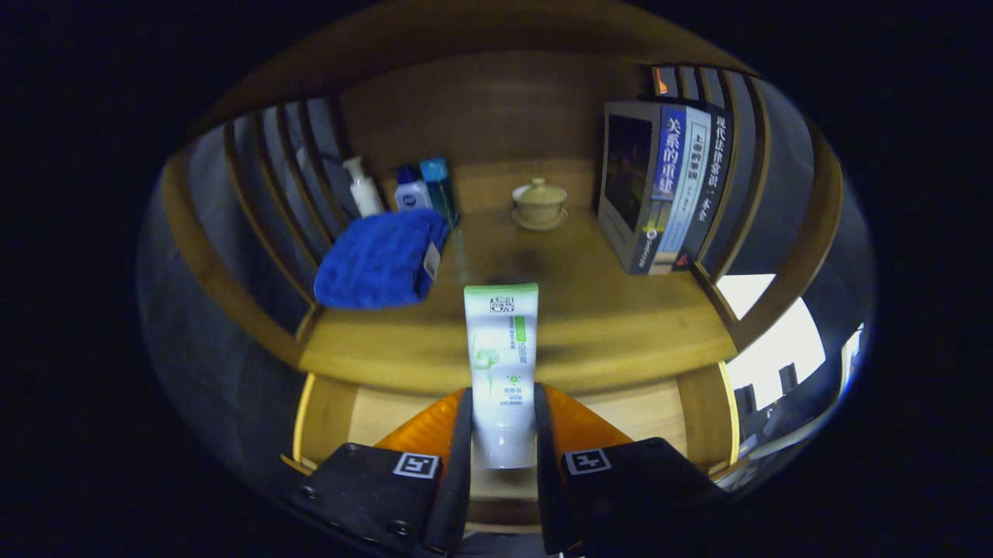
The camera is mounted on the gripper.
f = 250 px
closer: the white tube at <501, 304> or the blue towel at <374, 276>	white tube
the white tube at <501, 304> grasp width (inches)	1.3
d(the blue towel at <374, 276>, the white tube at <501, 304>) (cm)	23.2
